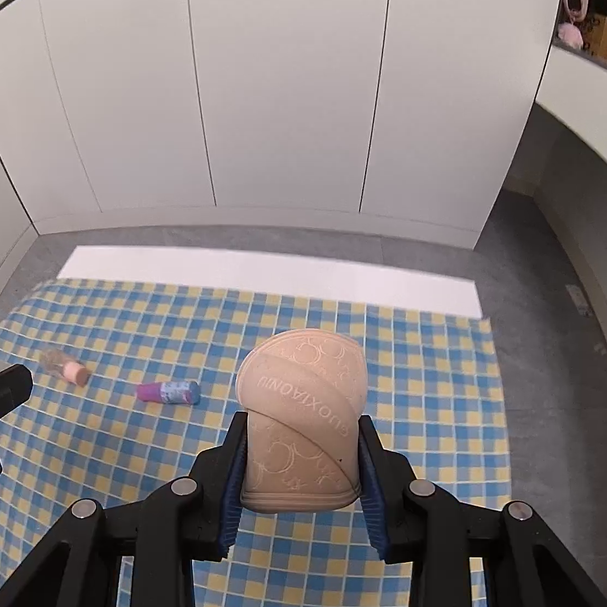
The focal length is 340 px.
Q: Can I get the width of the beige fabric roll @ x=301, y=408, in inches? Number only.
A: 1.4
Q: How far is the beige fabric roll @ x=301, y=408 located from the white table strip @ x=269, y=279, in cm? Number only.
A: 28.4
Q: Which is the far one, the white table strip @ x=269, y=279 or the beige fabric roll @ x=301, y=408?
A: white table strip
